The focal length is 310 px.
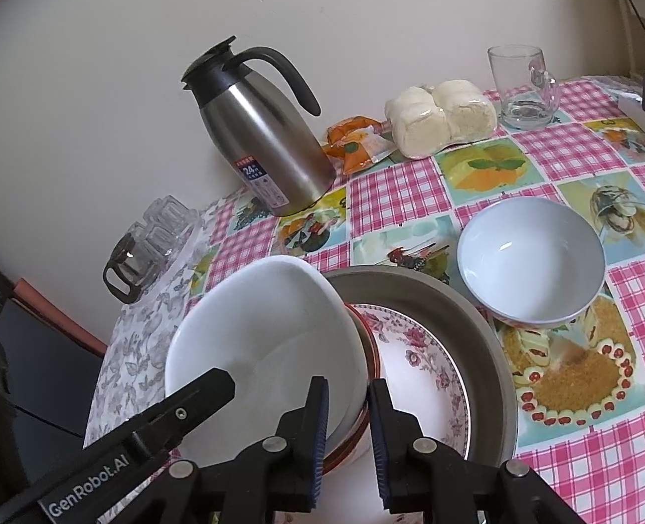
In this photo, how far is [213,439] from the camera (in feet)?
0.423

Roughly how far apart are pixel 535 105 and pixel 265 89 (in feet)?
1.184

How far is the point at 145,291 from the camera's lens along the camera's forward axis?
59.3 centimetres

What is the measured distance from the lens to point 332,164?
47.6 centimetres

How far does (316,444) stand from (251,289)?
10.7cm

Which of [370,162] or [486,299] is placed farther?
[370,162]

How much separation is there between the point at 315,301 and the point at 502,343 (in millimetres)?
150

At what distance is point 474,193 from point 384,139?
0.548ft

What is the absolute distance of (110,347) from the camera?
567 millimetres

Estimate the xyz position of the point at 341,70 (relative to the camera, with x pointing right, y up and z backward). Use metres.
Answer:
(0.028, 0.347, -0.473)

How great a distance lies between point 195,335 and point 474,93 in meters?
0.412

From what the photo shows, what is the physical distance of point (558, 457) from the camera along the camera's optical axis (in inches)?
4.86

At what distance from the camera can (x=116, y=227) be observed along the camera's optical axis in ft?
2.454

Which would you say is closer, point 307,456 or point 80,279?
point 307,456

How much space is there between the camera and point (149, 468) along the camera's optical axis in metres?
0.066

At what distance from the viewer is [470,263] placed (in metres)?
0.205

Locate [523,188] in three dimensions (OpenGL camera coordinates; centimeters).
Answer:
(21.2, 8.7, -27.4)

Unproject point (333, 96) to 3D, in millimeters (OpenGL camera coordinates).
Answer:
(15, 309, -510)

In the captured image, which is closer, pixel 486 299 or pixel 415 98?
pixel 486 299

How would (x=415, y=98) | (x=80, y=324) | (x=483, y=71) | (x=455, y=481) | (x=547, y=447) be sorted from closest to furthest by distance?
(x=455, y=481) → (x=547, y=447) → (x=415, y=98) → (x=483, y=71) → (x=80, y=324)

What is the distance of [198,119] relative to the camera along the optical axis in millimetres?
548

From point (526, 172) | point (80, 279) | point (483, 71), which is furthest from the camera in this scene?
point (80, 279)

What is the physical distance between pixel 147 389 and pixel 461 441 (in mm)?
448
